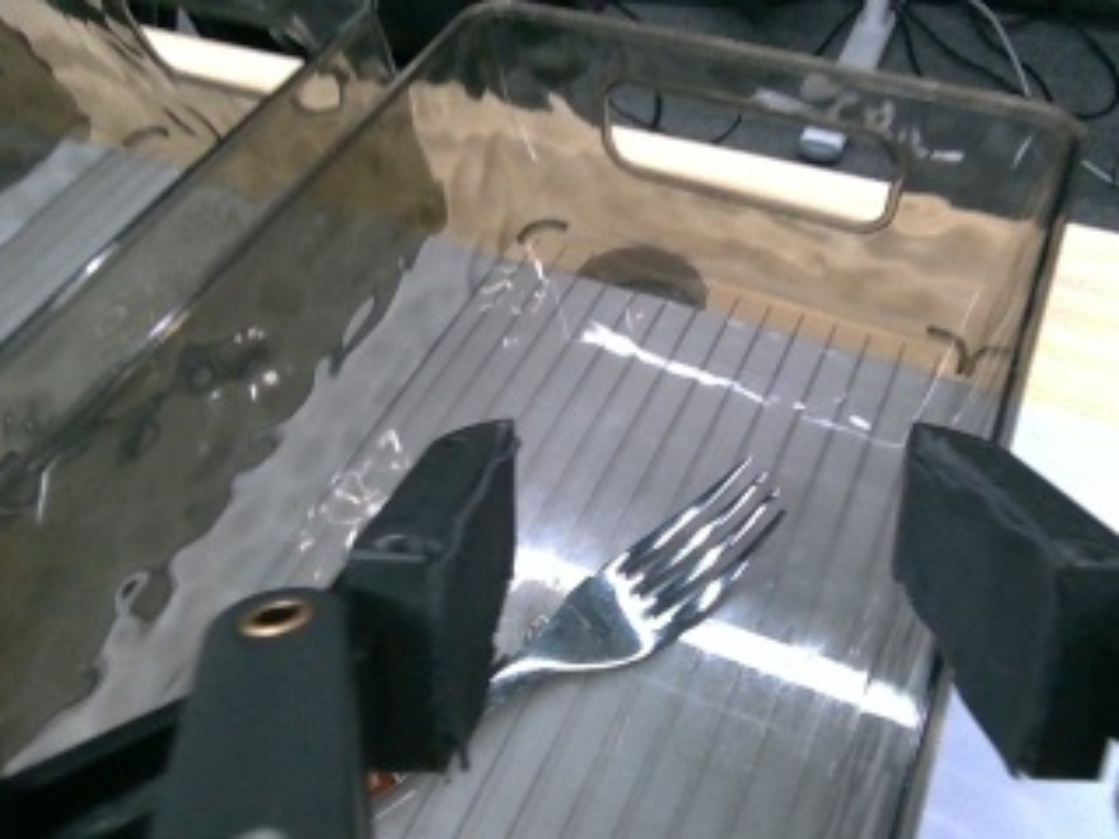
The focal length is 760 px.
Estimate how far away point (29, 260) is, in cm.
27.0
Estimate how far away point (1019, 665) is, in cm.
7.5
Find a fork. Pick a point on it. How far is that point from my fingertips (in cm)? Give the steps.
Where the fingertips would meet: pixel (692, 464), depth: about 11.2 cm
Fork: pixel (645, 596), depth: about 18.5 cm
Forward = object depth - fingertip depth = 18.5 - 11.2 = 7.3 cm
Right of the fingertips: about -0.6 cm
Down from the fingertips: about 3.6 cm
Straight-line distance = sqrt(forward^2 + right^2 + down^2) = sqrt(7.3^2 + (-0.6)^2 + 3.6^2) = 8.2 cm
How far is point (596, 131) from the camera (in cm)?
21.9
